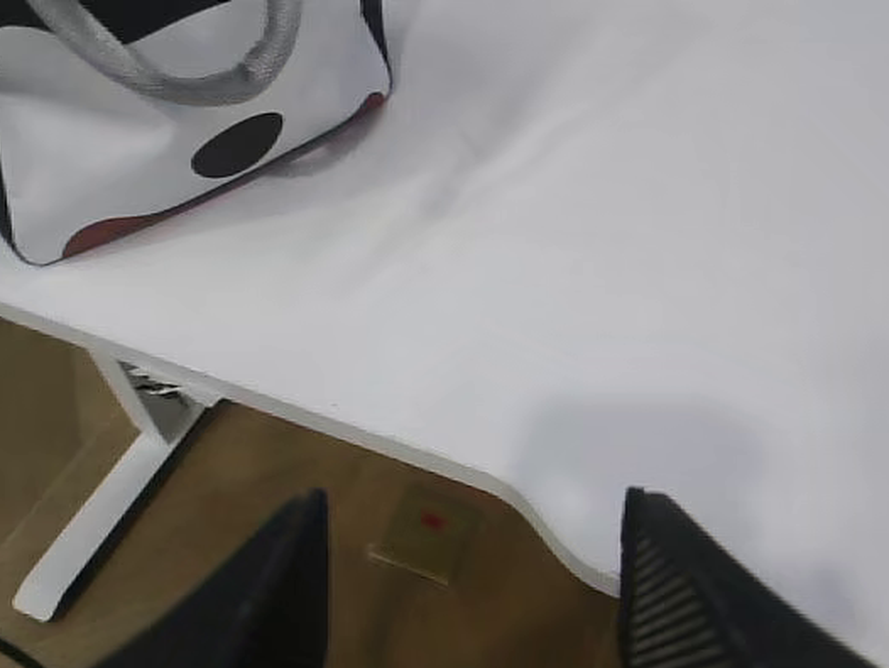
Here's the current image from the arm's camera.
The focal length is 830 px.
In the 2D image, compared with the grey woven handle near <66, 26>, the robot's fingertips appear lower.
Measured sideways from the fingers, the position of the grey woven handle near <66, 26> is 15.3 cm to the left.
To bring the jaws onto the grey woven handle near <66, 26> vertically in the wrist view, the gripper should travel 6.2 cm up.
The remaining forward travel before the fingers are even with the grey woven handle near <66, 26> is 25.9 cm.
